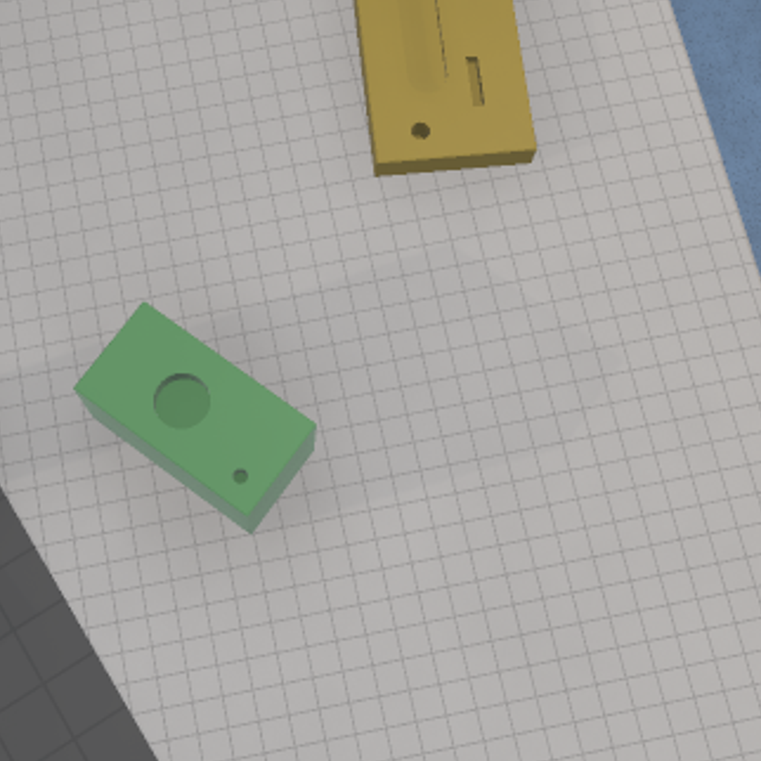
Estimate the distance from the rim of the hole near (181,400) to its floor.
0.8 centimeters
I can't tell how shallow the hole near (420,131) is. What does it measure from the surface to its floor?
1.1 centimeters
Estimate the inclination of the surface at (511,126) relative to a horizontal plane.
0 degrees
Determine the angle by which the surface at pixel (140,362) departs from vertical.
90 degrees
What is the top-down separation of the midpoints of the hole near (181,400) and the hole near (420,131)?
14.1 centimeters
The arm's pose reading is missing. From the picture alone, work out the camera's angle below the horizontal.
74 degrees
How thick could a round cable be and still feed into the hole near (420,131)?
0.7 centimeters
